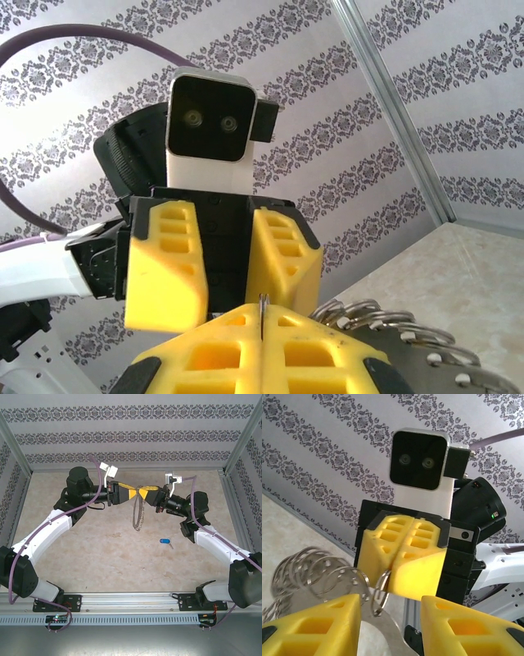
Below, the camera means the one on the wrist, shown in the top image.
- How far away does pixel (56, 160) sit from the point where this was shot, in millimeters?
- 678 millimeters
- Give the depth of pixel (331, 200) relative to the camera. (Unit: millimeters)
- 795 millimeters
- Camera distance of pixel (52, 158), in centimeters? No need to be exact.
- 68 centimeters
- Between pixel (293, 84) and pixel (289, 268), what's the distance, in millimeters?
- 694 millimeters
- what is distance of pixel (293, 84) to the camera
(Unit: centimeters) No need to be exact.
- 75 centimeters
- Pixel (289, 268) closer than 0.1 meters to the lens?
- Nope
